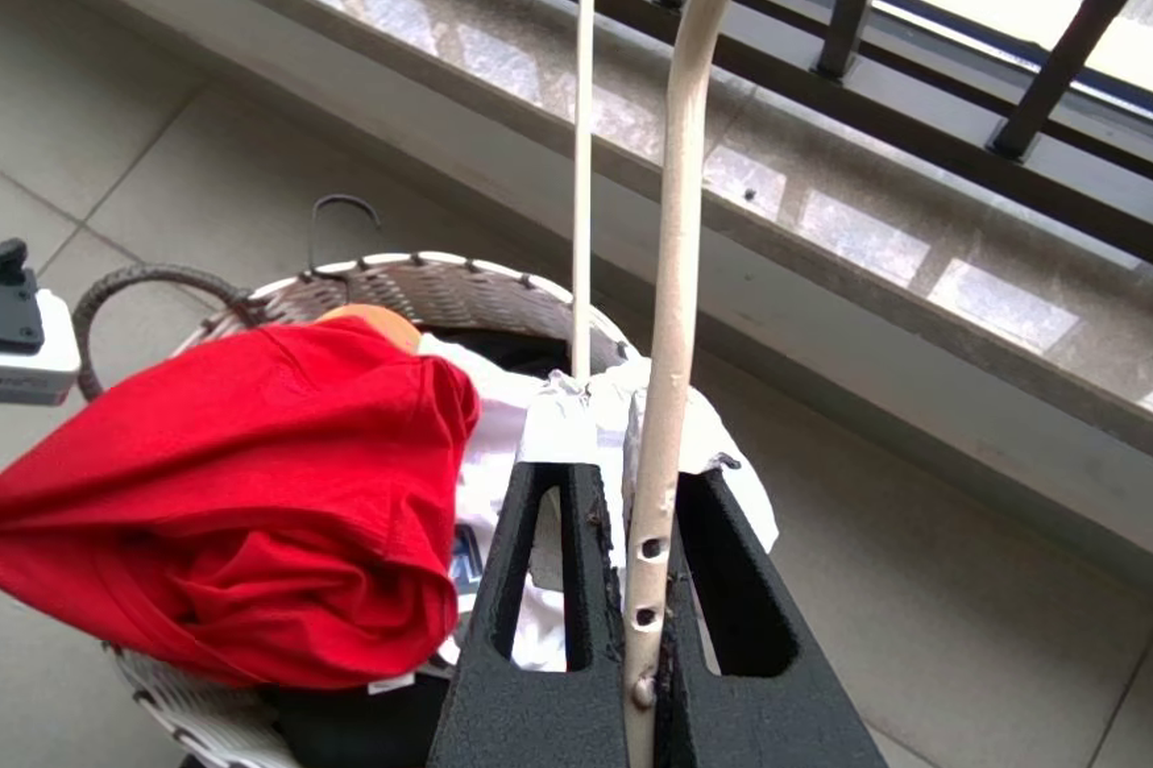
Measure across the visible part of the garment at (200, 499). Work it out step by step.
True size ≈ 16.8 cm
Opposite edges: (183, 666), (218, 340)
Apparent size = sqrt((218 - 183)^2 + (666 - 340)^2) = 328 px
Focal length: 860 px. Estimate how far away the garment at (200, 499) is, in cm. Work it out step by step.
Distance from the camera = focal length * true size / apparent size = 860 * 16.8 / 328 = 44.0 cm
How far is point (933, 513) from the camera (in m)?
0.792
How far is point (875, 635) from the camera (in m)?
0.770
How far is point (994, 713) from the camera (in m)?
0.737
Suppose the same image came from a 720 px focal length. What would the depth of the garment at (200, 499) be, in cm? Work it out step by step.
Distance from the camera = focal length * true size / apparent size = 720 * 16.8 / 328 = 36.9 cm
